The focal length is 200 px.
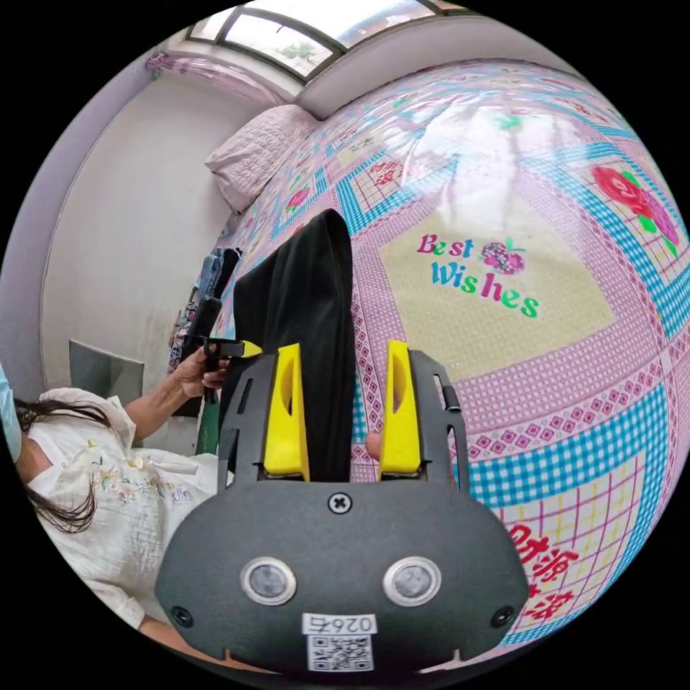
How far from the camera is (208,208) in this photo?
1335mm

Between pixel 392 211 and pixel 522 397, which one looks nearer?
pixel 522 397

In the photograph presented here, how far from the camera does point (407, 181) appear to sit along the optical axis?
218 mm

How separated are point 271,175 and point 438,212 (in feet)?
5.363

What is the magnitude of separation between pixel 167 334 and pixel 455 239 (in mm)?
2537

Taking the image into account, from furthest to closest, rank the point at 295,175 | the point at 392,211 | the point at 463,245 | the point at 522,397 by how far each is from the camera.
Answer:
the point at 295,175 → the point at 392,211 → the point at 463,245 → the point at 522,397

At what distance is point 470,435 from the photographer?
0.119m

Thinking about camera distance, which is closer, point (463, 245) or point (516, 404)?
point (516, 404)

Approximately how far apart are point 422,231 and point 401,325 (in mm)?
108

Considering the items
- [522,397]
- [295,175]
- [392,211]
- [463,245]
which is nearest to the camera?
[522,397]

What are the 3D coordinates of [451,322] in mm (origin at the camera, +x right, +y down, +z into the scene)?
(86, -24, 148)

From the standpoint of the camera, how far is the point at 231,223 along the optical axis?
1.475m

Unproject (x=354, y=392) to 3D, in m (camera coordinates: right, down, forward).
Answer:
(0.011, 0.040, 0.196)

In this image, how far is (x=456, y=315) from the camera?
14.6 centimetres

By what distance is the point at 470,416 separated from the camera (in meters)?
0.122

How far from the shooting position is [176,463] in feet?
0.995

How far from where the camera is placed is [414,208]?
0.655ft

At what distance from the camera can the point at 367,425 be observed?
7.00 inches

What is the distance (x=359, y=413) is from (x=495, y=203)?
0.249 metres

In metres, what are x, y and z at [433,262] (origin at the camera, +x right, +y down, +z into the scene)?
(0.084, -0.084, 0.169)

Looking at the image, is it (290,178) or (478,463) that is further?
(290,178)

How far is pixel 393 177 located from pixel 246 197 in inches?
61.23

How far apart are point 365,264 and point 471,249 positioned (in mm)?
122
